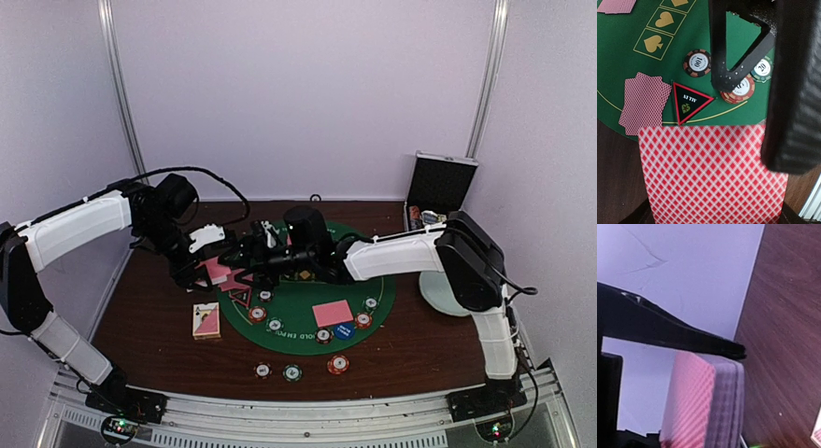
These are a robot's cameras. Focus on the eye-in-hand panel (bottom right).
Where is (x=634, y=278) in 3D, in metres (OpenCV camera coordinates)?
(-0.134, -0.102, 0.508)

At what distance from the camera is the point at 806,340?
1.034 feet

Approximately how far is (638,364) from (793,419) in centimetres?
36.2

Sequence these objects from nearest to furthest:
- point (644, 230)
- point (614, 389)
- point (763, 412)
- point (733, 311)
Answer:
point (614, 389) < point (763, 412) < point (644, 230) < point (733, 311)

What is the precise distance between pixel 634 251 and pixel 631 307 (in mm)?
397

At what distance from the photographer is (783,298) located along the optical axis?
1.233ft

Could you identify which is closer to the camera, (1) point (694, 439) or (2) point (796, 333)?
(1) point (694, 439)

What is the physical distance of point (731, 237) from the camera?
49.3 centimetres

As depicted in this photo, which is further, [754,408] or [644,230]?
[644,230]

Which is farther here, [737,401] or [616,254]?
[616,254]

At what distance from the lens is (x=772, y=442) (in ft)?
1.180

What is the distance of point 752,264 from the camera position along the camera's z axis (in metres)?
0.521

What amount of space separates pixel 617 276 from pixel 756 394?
0.310 metres

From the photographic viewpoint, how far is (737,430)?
10.3cm

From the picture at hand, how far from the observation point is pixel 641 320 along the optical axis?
0.125m

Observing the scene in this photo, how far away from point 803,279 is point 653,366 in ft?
1.219

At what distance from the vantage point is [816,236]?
31.0 centimetres

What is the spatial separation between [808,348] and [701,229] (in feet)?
0.948

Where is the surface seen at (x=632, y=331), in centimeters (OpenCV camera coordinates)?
(-3.3, -0.2, 12.5)

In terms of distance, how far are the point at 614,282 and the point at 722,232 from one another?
0.209 meters

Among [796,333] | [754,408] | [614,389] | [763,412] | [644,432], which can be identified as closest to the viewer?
[614,389]

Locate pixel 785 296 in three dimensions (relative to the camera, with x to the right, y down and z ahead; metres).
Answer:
(0.098, -0.051, 0.367)

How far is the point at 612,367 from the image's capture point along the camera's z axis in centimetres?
16.8
